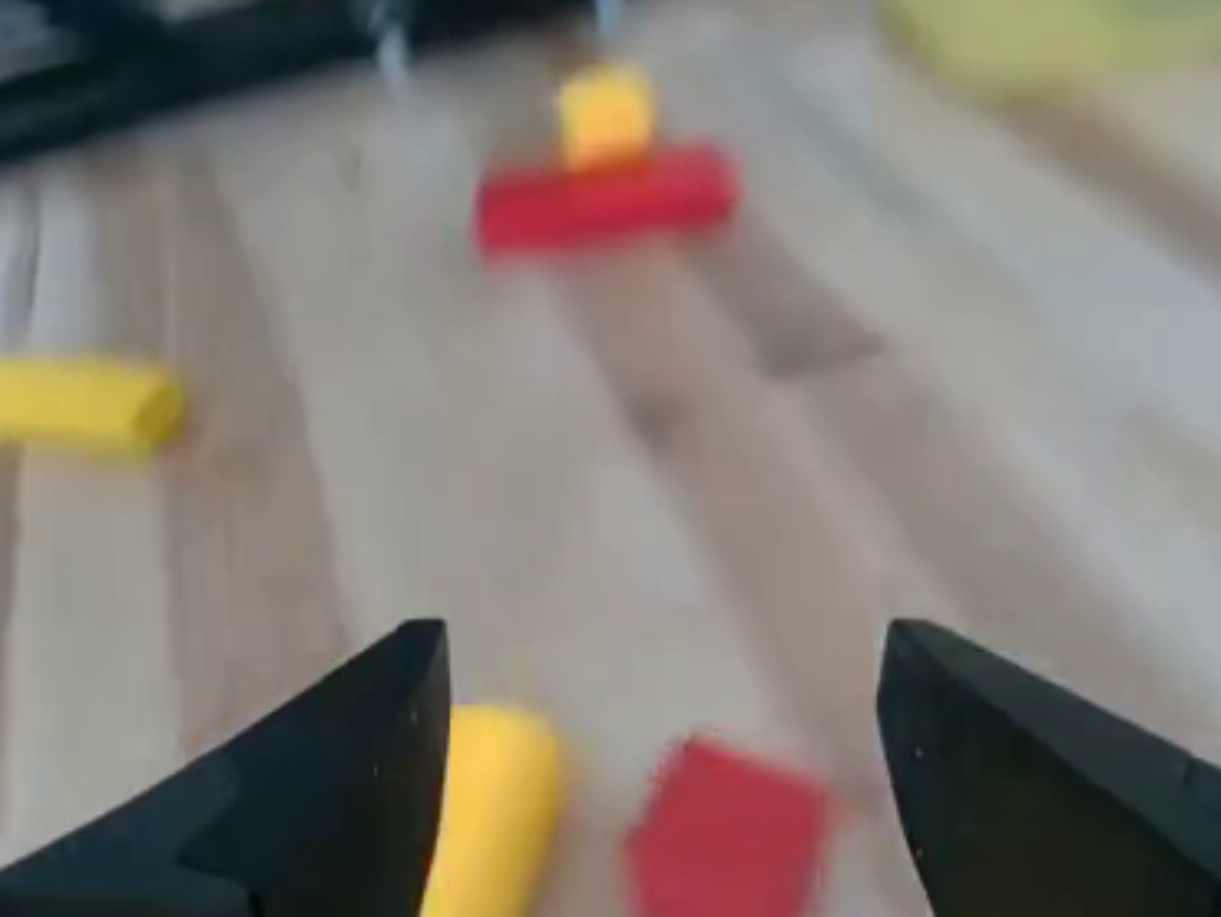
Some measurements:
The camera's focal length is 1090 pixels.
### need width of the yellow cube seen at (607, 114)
About 3.5 cm

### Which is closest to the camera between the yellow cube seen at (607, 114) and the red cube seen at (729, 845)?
The red cube

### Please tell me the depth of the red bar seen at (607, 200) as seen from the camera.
About 36.9 cm

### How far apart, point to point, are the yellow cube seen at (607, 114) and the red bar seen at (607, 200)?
About 3.6 cm

